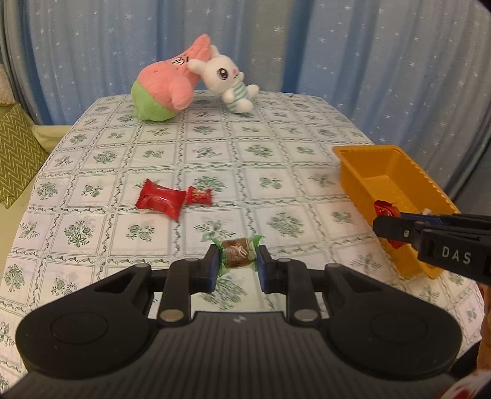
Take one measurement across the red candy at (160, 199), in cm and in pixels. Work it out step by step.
Actual size ≈ 3.5 cm
Edge pixels: (157, 211), (164, 187)
Apparent size = √((164 - 157)² + (211 - 187)²) = 25 px
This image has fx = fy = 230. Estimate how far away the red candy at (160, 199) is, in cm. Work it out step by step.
Distance = focal length × actual size / apparent size = 230 × 3.5 / 25 = 32.2 cm
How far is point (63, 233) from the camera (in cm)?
26.2
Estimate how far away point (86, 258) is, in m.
0.245
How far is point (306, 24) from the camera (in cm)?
63.5
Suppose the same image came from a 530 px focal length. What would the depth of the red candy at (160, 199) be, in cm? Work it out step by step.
Distance = focal length × actual size / apparent size = 530 × 3.5 / 25 = 74.2 cm
